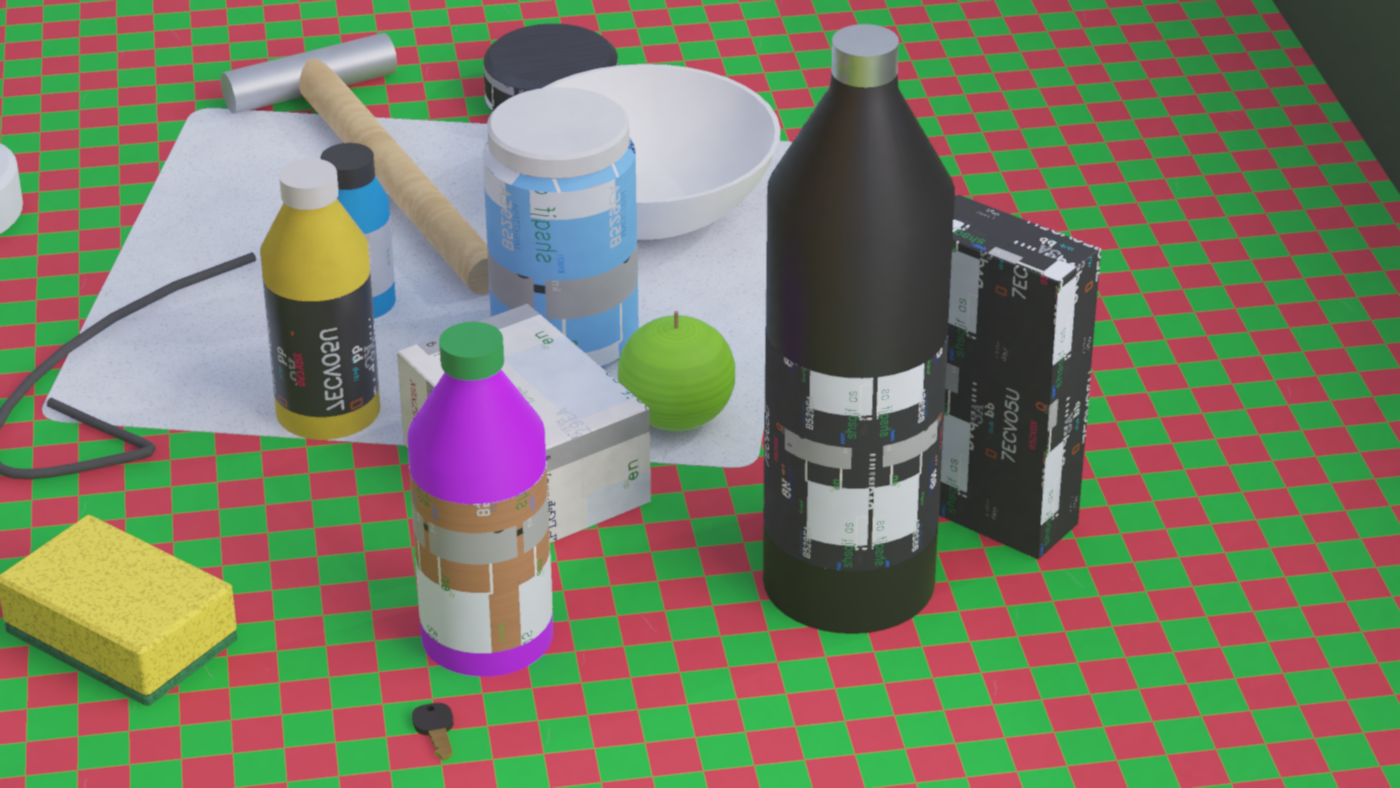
**Question:** Can you measure the sponge located at <118, 609> to the bottle located at <856, 351>? Use metres. Tell me briefly.
**Answer:** That's roughly 0.38 meters.

**Question:** Please tell me the depth of the sponge located at <118, 609> as seen from the camera. Use metres. Tell me briefly.
**Answer:** Close to 1.52 meters.

**Question:** How far away from the viewer does the key located at <435, 726> sit? Use metres. Tell me briefly.
**Answer:** 1.50 meters, roughly.

